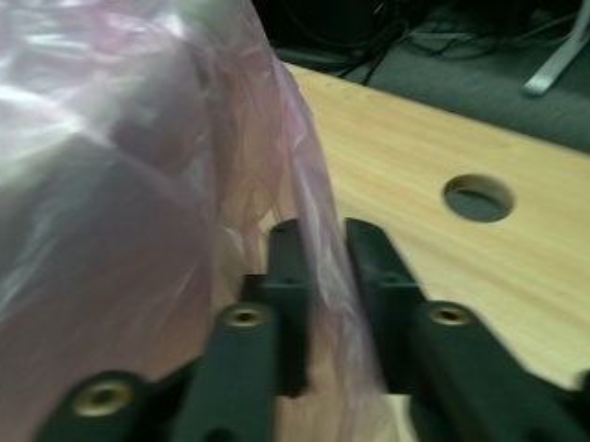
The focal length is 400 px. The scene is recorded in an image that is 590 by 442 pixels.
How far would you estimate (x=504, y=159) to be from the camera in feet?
1.046

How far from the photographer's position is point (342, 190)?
1.030ft

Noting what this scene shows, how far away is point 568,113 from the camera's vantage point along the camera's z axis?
1.338 m

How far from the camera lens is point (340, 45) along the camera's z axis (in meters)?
1.576

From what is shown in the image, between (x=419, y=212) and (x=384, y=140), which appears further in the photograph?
(x=384, y=140)

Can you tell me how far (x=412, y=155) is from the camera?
0.332 m

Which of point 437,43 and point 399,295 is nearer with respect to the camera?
point 399,295

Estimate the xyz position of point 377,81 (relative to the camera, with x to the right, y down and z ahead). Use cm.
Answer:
(32.5, -55.3, 159.4)

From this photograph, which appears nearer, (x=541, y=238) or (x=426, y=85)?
(x=541, y=238)

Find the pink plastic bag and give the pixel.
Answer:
(65, 185)

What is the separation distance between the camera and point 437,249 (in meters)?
0.271

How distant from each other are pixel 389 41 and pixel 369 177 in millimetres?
1578

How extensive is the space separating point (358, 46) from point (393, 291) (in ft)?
5.491

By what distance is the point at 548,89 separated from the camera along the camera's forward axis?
1.427m

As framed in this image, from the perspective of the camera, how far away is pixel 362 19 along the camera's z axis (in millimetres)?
1480

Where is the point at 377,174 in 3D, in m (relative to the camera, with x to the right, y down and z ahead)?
(0.066, -0.038, 0.322)

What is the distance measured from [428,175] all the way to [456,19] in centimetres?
184.9

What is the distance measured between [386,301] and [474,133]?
31.4cm
